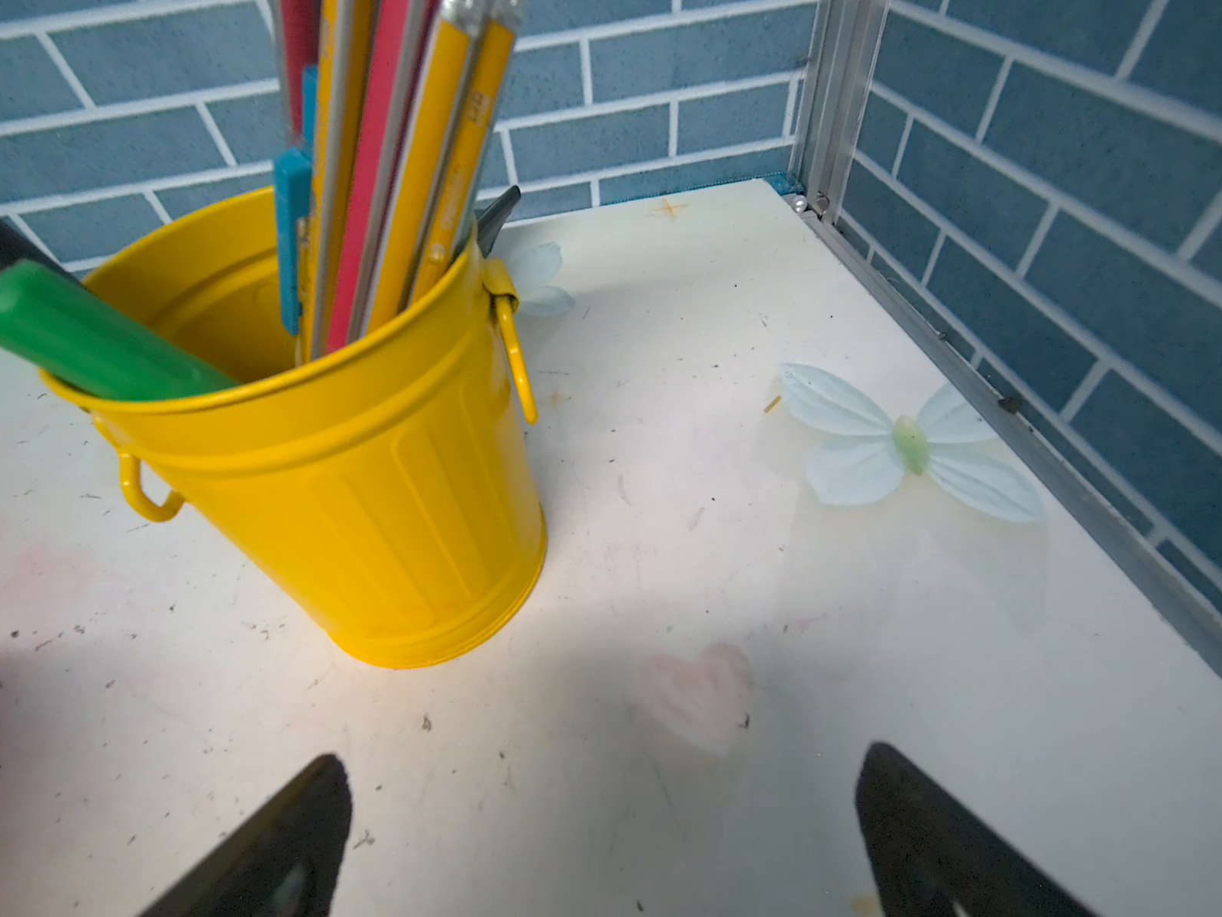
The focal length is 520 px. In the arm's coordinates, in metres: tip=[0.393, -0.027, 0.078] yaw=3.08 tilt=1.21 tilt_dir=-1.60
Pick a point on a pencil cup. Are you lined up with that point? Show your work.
Pencil cup: at (355, 466)
Spot straight below the gripper: (613, 844)
Gap right in the image ≈ -0.050 m
Gap up in the image ≈ 0.051 m
Image right, in the arm's axes = (cos(yaw), sin(yaw)) = (cos(3.08), sin(3.08)) = (-0.998, 0.062)
Image up, in the arm's axes = (-sin(yaw), cos(yaw)) = (-0.062, -0.998)
Move = gap right × image right + gap up × image up = -0.050 × (-0.998, 0.062) + 0.051 × (-0.062, -0.998) = (0.047, -0.054) m
New position = tip + move = (0.393, -0.027) + (0.047, -0.054) = (0.440, -0.081) m
Length of the move = √(0.047² + (-0.054)²) = 0.072 m
Lined up (within 0.02 m)? 0.072 ≥ 0.02, so no
